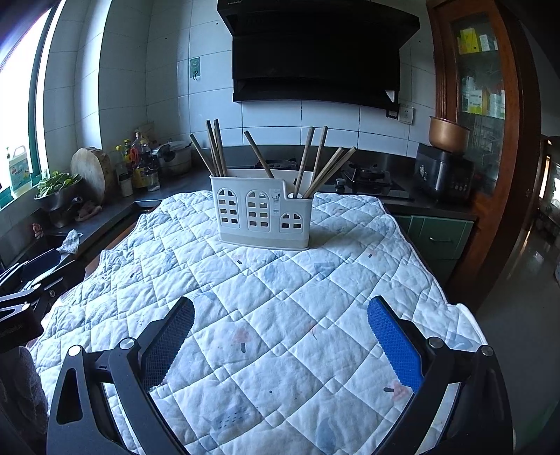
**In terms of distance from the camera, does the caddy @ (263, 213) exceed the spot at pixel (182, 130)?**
Nope.

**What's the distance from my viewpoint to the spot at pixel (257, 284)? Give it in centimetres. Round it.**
It's 34 centimetres away.

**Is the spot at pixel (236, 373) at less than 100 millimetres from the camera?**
Nope.

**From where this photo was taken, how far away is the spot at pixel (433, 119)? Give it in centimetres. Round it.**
Around 68 centimetres.

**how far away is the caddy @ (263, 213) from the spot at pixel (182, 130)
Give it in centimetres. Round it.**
It comes to 108 centimetres.

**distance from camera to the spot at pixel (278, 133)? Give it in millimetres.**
That's 1095 millimetres.

